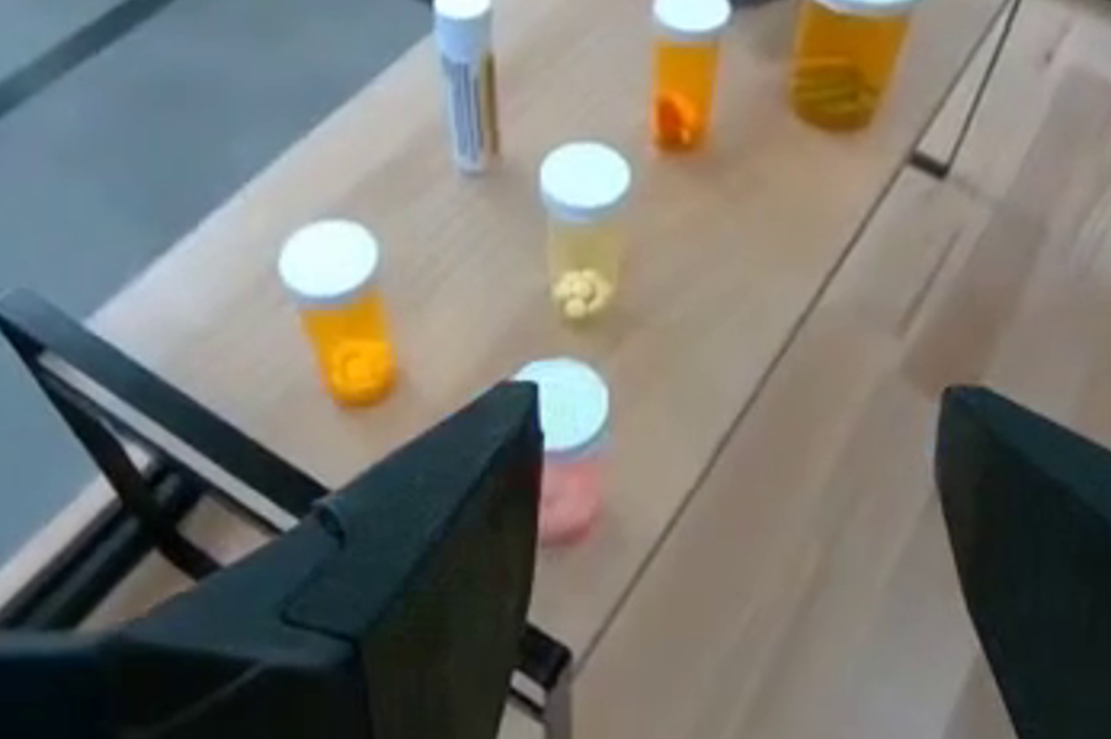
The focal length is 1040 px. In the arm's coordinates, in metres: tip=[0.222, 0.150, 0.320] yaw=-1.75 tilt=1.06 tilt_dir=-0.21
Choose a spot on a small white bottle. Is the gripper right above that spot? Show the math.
Small white bottle: at (462, 11)
Going straight down, the gripper lands: below the image
Error right in the image ~ -0.071 m
Error up in the image ~ 0.225 m
Image right, in the arm's axes = (cos(yaw), sin(yaw)) = (cos(-1.75), sin(-1.75)) = (-0.178, -0.984)
Image up, in the arm's axes = (-sin(yaw), cos(yaw)) = (0.984, -0.178)
Move = error right * image right + error up * image up = -0.071 * (-0.178, -0.984) + 0.225 * (0.984, -0.178) = (0.234, 0.030) m
New position = tip + move = (0.222, 0.150) + (0.234, 0.030) = (0.456, 0.180) m
Distance to move = sqrt(0.234**2 + 0.030**2) = 0.236 m
Lined up (within 0.02 m)? 0.236 >= 0.02, so no
